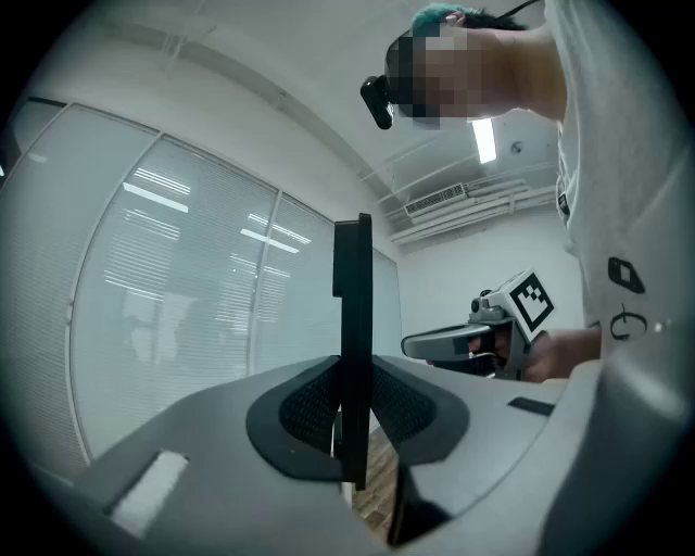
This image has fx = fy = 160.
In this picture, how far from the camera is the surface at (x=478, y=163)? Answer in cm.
170.4
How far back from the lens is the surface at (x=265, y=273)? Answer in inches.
42.5
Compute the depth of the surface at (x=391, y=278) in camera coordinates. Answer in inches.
96.7
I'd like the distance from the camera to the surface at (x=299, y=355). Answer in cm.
113.5
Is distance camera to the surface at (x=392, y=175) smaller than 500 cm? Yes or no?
yes
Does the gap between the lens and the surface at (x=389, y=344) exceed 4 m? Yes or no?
no
